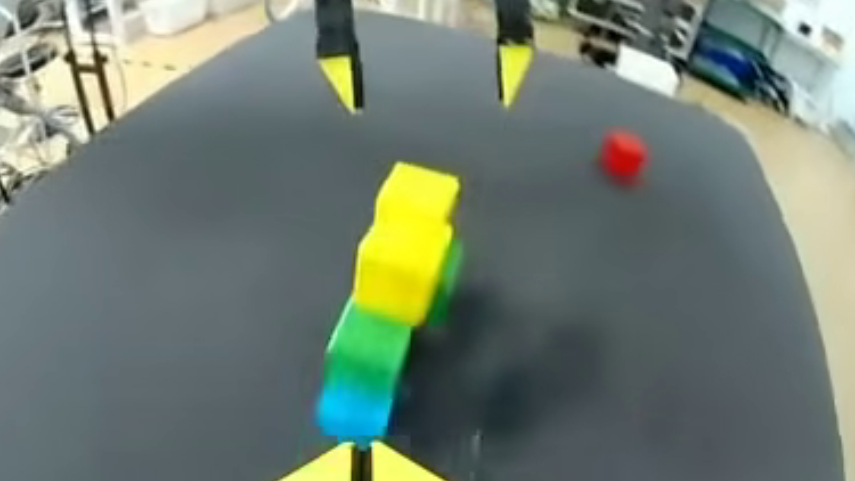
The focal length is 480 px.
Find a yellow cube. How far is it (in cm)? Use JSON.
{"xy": [402, 254], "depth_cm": 18.1}
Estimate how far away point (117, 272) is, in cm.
28.1
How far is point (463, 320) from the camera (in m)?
0.274
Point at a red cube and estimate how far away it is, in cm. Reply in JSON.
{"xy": [625, 153], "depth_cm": 37.4}
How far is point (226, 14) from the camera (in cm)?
293.0
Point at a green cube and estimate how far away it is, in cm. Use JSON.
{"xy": [368, 352], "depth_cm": 18.7}
